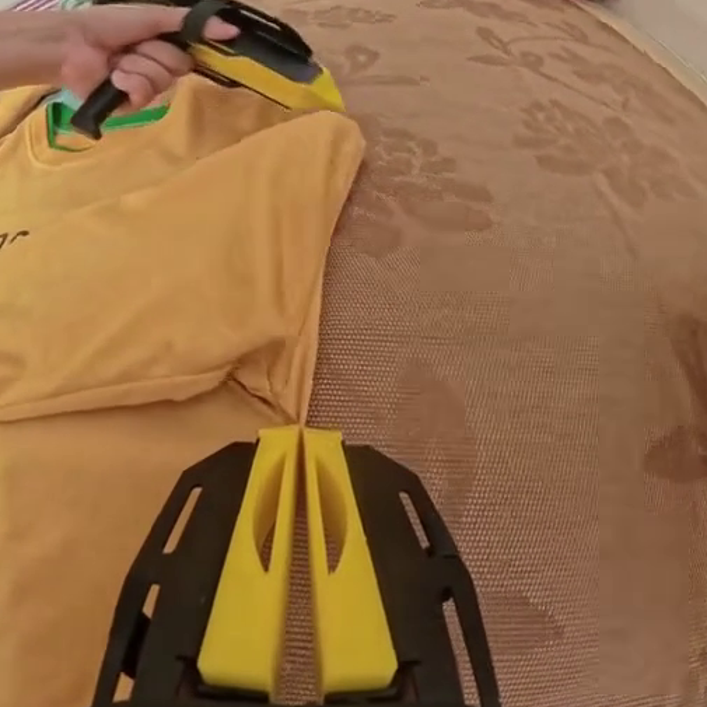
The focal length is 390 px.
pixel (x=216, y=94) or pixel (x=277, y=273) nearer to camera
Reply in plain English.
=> Looking at pixel (x=216, y=94) and pixel (x=277, y=273), what sits nearer the lens is pixel (x=277, y=273).
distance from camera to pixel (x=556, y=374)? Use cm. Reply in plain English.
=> The range from the camera to pixel (x=556, y=374) is 19.8 centimeters.
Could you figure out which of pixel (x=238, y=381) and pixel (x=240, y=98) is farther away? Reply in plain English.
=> Of pixel (x=238, y=381) and pixel (x=240, y=98), the more remote from the camera is pixel (x=240, y=98).
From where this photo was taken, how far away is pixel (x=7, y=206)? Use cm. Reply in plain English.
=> The range from the camera to pixel (x=7, y=206) is 27.9 centimeters.
